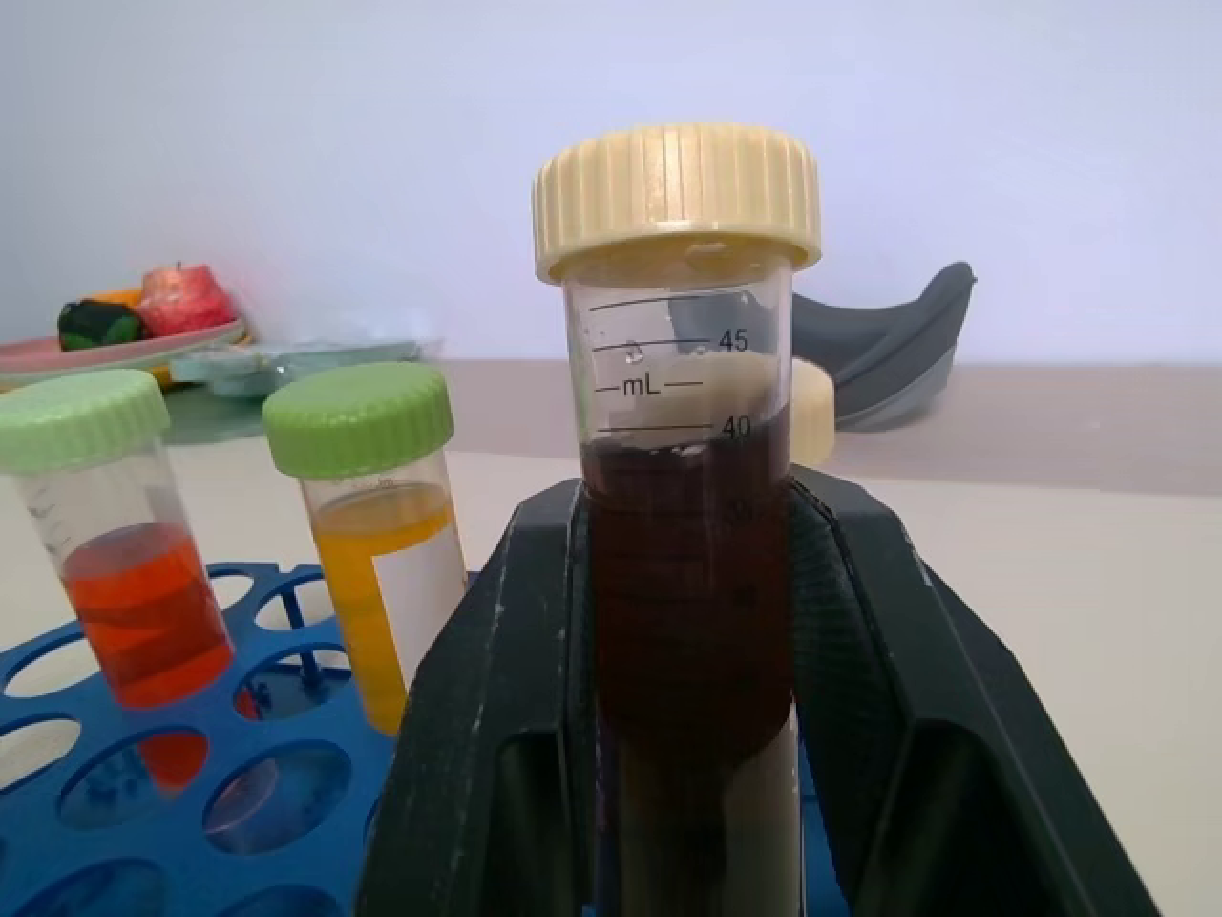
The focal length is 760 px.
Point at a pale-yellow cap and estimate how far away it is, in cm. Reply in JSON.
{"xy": [673, 180], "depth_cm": 7.0}
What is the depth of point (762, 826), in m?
0.089
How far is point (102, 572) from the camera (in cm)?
16.2
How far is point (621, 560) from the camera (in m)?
0.084
